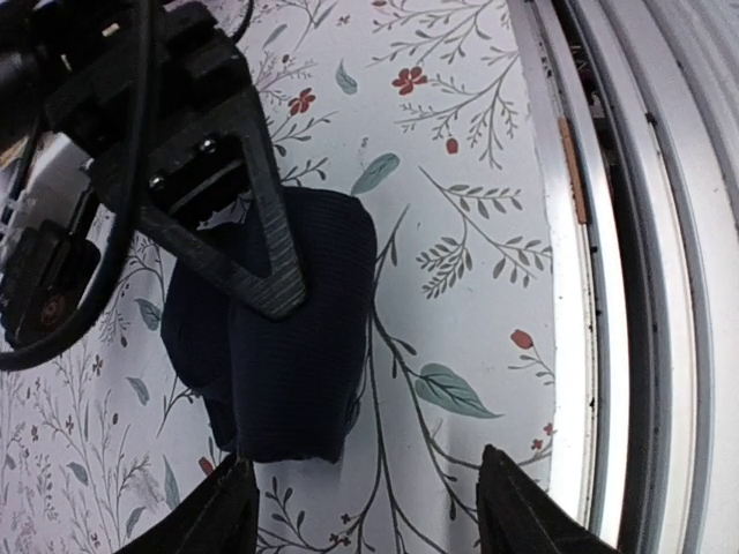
(1) So how far away from us is the spot at (102, 387) in this picture? Round it.
Solution: 21 centimeters
(2) quick check: the spot at (594, 221) or the spot at (202, 411) closer to cam?
Solution: the spot at (594, 221)
(3) The spot at (66, 502) farther than the spot at (674, 483) by? Round it.
Solution: 11 centimeters
(4) Determine whether the spot at (590, 300) is positioned at a distance of less than 35 centimeters from the camera. True or false?
Solution: true
(5) Quick one: depth of the spot at (84, 375)? Round it.
Solution: 22 centimeters
(6) Judging from the image, how far is the spot at (66, 502) from the spot at (202, 411)? Round it.
Solution: 19 centimeters
(7) The spot at (674, 483) to the spot at (84, 375), how far? Round it.
Solution: 33 centimeters
